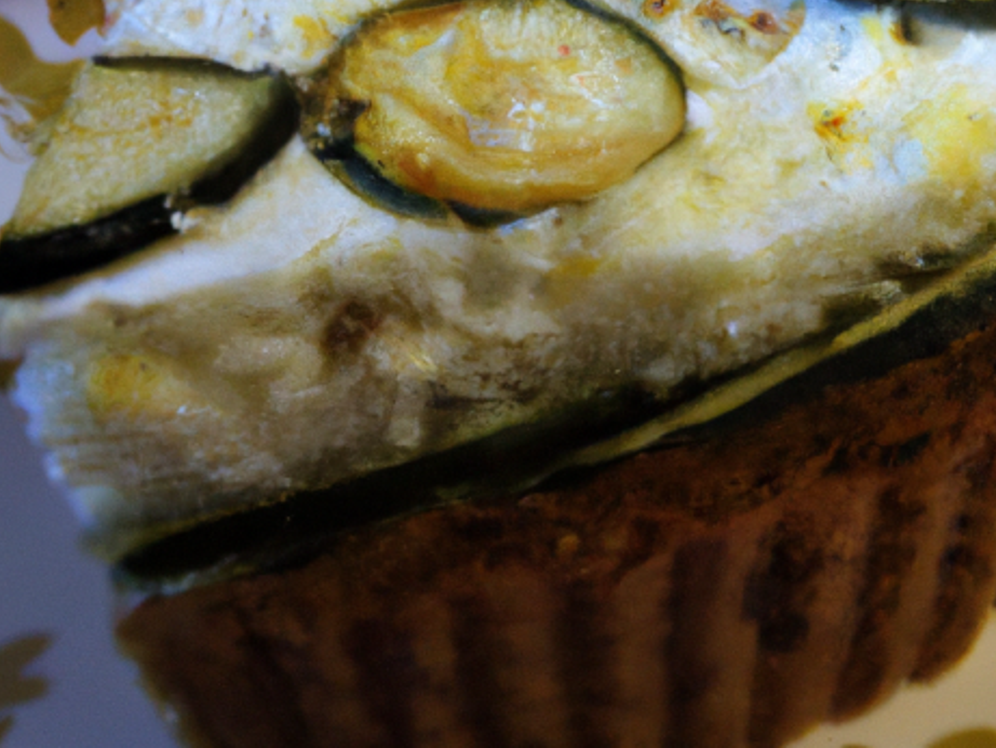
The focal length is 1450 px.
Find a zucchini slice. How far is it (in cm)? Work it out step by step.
Pixel: (498, 98)
Endpoints: (307, 107), (683, 94)
Span in the image = √((683 - 307)² + (107 - 94)²) = 376 px
Actual span ≈ 3.3 cm
Distance = focal length · actual span / span in the image = 1450 · 3.3 / 376 = 12.7 cm
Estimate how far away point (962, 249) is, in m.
0.126
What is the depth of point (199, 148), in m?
0.125
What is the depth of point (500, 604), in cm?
12.8
